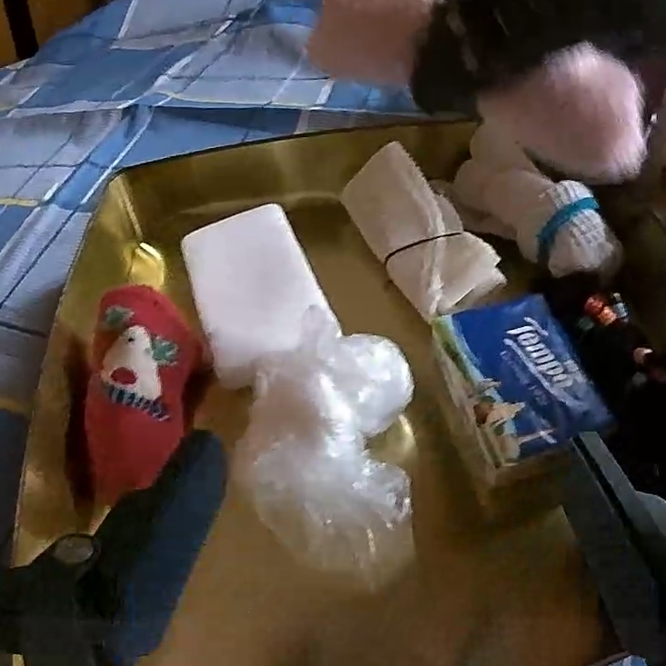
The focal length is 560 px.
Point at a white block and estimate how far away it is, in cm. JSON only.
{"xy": [254, 275], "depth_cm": 26.0}
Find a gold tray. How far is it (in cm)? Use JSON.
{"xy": [303, 632], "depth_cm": 16.6}
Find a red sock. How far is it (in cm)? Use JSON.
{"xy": [136, 389], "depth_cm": 20.2}
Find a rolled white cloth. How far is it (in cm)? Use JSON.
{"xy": [422, 233], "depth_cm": 27.2}
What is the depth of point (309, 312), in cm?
24.5
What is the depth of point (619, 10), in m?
0.082
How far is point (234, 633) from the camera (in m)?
0.164
